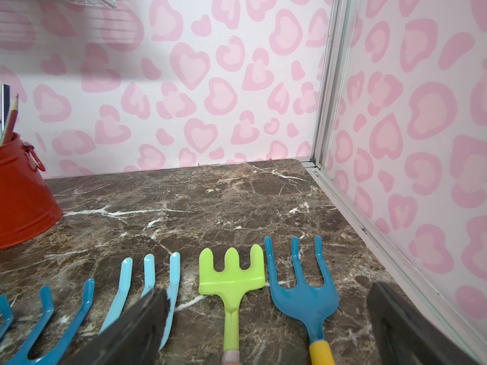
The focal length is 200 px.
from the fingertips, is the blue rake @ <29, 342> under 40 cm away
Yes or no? Yes.
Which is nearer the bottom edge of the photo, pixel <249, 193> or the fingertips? The fingertips are nearer the bottom of the photo than pixel <249, 193>.
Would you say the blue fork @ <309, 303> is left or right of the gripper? Hmm, right.
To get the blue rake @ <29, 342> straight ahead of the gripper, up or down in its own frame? You'd move down.
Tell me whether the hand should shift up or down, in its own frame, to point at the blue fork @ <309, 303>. You'd move down.
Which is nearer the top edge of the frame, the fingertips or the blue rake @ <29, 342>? The fingertips are nearer the top of the frame than the blue rake @ <29, 342>.
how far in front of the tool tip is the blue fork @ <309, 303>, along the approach Still 0.07 m.
